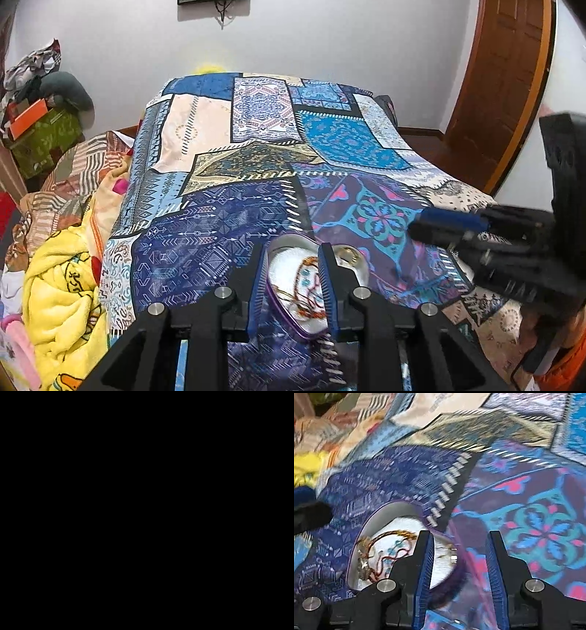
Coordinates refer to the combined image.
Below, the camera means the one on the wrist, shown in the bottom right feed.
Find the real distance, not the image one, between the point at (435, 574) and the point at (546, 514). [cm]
11.5 cm
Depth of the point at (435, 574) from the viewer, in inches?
8.0 in
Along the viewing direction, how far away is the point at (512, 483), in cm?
24.4 cm
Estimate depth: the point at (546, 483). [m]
0.238 m
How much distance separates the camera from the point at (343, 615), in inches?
2.7 in
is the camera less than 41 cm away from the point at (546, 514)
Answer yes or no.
yes
